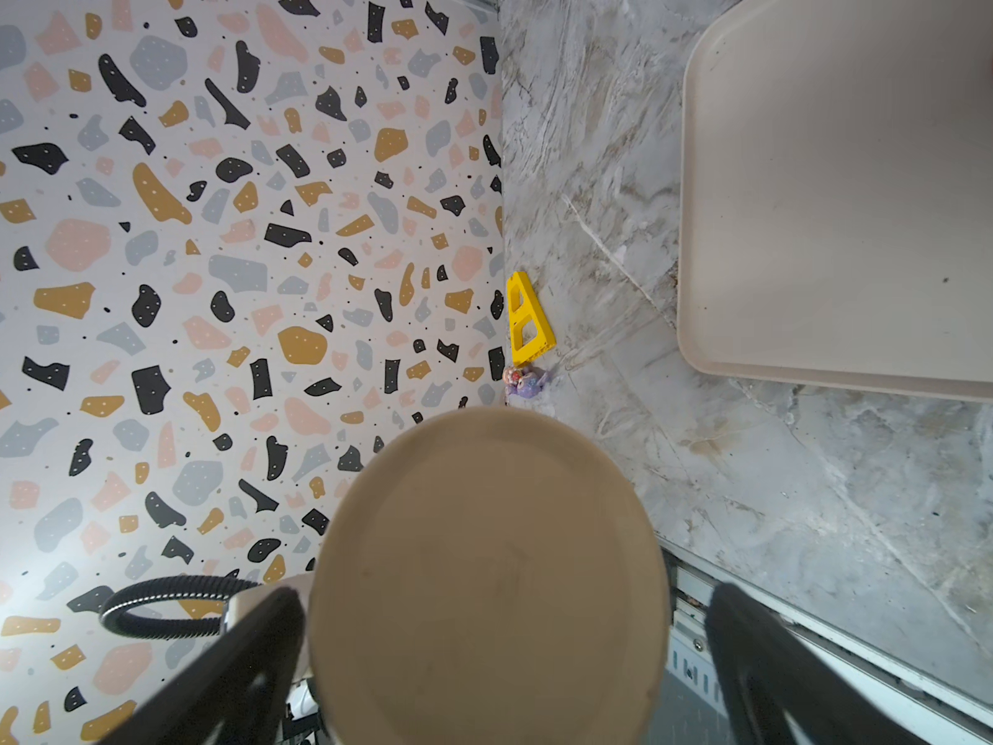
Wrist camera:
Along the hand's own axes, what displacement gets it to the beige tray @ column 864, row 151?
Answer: Right 22.8 centimeters / up 8.6 centimeters / forward 23.7 centimeters
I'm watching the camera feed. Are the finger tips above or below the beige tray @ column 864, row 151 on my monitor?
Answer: Below
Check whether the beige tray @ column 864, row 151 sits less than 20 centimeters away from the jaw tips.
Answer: No
